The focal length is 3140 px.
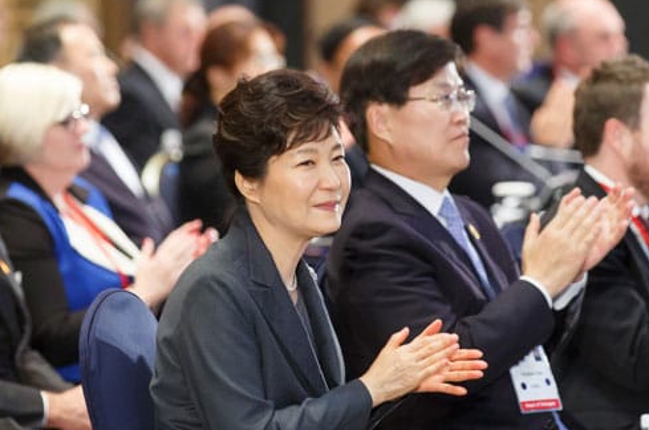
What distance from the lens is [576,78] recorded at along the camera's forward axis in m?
14.1

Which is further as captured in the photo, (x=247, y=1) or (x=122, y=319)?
(x=247, y=1)

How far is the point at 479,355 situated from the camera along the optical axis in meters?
5.55

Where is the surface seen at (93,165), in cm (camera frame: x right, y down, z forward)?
(-71, -15, 972)

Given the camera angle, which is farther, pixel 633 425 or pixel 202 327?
pixel 633 425

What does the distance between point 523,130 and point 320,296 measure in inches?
292

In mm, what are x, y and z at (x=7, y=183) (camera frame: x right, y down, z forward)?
(-821, -81, 8139)

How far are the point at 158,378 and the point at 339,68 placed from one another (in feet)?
26.0

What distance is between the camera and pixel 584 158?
7715 millimetres

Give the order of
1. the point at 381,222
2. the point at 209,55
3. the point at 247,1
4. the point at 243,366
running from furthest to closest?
the point at 247,1
the point at 209,55
the point at 381,222
the point at 243,366

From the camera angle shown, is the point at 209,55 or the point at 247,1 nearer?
the point at 209,55

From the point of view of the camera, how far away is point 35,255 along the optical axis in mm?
7838

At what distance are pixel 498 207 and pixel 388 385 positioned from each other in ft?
16.7

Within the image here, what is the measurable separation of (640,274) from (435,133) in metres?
0.90

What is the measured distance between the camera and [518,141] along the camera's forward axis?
1241 centimetres

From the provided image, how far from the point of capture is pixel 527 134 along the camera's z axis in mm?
12985

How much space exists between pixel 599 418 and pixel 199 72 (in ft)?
15.4

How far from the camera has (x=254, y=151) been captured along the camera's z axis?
18.2 ft

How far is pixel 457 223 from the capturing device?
6629 millimetres

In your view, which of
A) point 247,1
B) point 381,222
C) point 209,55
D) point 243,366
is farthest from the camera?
point 247,1

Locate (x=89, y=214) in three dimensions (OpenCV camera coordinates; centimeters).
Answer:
(-63, 0, 844)

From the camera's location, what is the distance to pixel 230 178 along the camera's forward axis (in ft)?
18.5

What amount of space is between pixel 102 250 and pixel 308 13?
10.7 m
